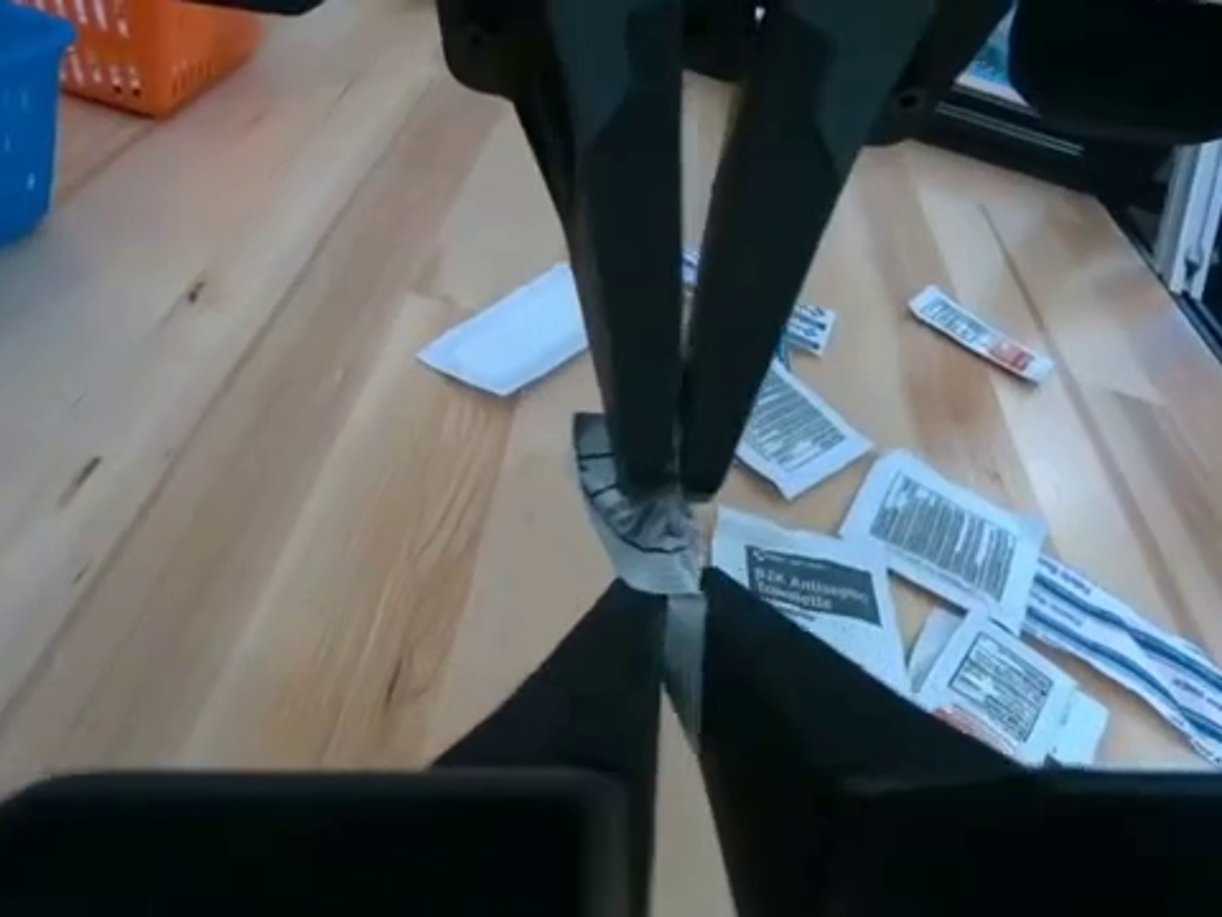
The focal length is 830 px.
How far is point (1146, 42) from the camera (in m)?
0.136
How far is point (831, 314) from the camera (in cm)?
33.7
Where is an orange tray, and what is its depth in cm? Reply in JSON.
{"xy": [156, 49], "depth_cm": 29.3}
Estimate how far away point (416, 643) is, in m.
0.189
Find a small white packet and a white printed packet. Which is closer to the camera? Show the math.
Small white packet: pixel (938, 309), depth ≈ 36.4 cm
White printed packet: pixel (966, 548), depth ≈ 25.4 cm
Comparison: 25.4 < 36.4
Closer to the camera: white printed packet
